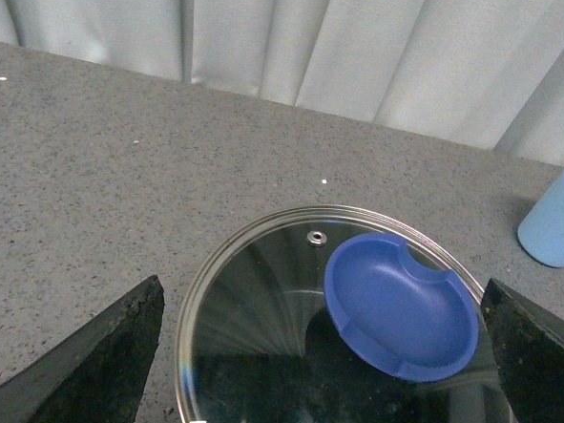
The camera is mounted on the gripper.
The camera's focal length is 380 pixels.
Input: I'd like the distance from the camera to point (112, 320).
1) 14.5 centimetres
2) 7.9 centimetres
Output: 2)
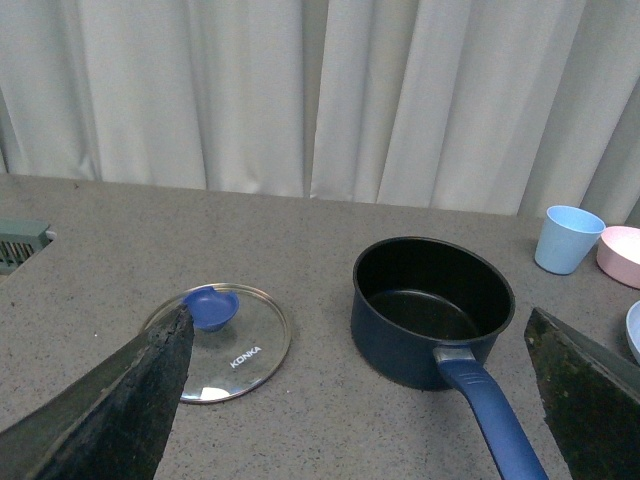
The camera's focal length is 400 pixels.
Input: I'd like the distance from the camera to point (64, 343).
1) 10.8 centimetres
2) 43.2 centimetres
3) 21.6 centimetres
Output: 2)
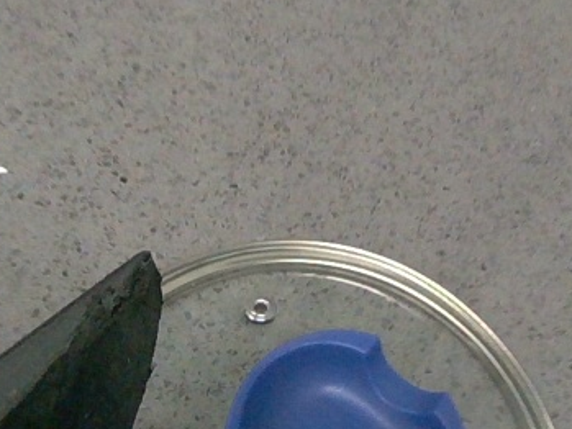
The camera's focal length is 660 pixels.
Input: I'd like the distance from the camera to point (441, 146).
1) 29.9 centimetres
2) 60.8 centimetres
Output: 1)
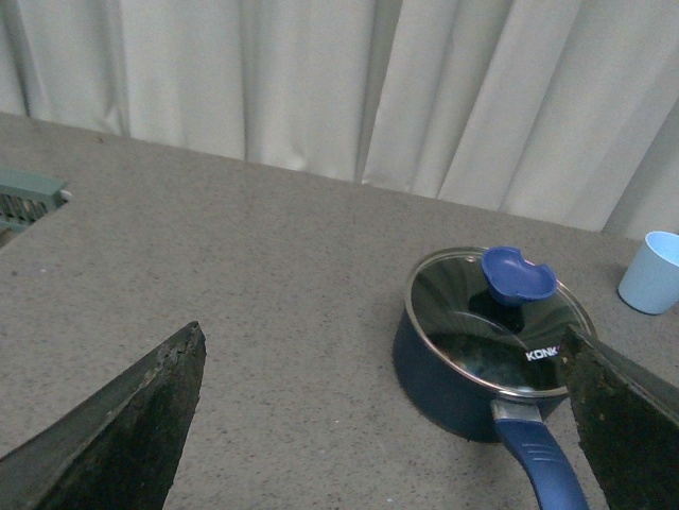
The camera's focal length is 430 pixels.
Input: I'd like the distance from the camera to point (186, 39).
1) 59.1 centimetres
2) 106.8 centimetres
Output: 1)
